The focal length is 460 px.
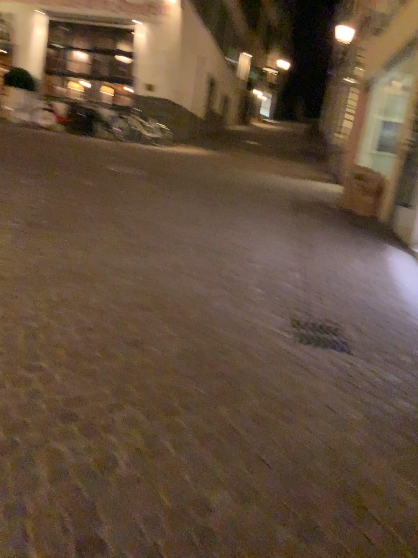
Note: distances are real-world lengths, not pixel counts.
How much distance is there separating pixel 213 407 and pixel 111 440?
1.73 feet

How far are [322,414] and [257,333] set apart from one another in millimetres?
916

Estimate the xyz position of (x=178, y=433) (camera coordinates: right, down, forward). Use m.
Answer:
(-0.12, 0.67, 1.94)

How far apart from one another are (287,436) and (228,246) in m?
3.10

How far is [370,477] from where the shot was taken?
188 centimetres

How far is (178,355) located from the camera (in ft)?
8.61

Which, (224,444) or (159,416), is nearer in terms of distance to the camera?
(224,444)

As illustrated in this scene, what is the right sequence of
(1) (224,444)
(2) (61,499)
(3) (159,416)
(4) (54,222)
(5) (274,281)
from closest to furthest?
(2) (61,499), (1) (224,444), (3) (159,416), (5) (274,281), (4) (54,222)

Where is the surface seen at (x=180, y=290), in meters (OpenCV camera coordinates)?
(-0.22, 0.13, 3.62)

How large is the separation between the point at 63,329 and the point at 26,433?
95 centimetres

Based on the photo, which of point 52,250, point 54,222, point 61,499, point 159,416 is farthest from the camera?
point 54,222

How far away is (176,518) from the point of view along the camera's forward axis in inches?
60.4

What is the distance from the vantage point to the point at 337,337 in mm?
3262

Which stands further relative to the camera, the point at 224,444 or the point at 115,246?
the point at 115,246

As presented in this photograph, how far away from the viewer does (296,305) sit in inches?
147

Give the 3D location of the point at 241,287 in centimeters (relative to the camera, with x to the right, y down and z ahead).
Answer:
(28, 12, 389)

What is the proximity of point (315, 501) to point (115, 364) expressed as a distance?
120 centimetres

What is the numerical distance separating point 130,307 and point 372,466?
1.81 meters

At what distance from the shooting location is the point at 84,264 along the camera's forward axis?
3.76 metres

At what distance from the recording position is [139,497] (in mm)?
1594

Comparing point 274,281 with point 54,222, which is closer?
point 274,281

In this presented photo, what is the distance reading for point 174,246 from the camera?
4648 millimetres

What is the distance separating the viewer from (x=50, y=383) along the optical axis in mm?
2160
